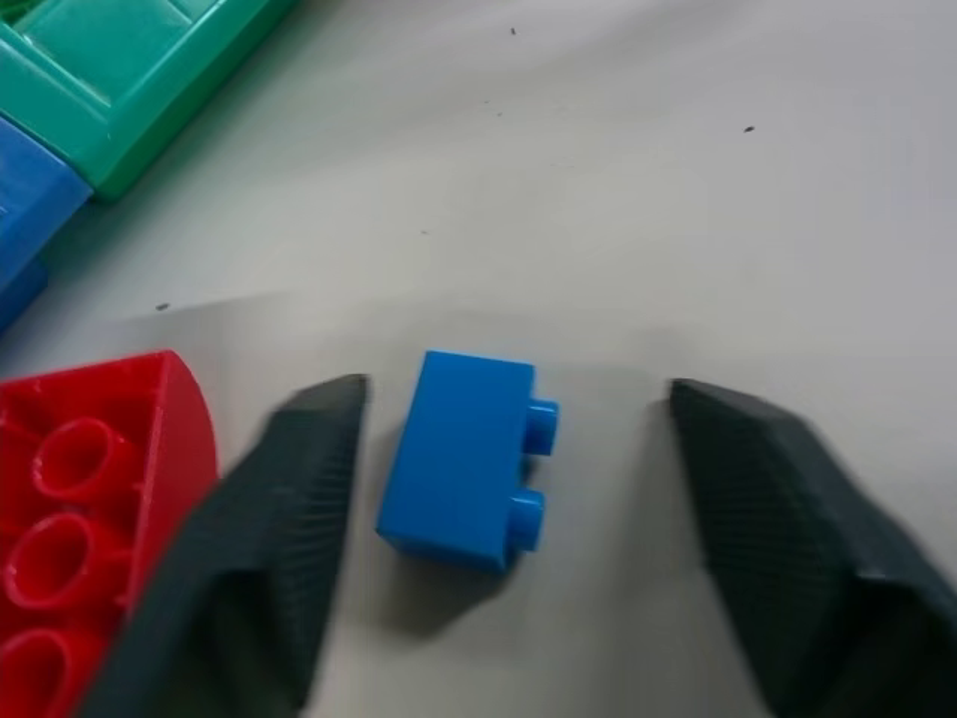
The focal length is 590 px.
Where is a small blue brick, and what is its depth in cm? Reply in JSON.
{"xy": [462, 459], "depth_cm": 9.7}
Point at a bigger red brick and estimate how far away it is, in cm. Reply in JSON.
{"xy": [82, 515], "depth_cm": 9.5}
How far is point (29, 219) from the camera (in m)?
0.13
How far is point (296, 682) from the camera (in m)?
0.07
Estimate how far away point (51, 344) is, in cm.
14.4
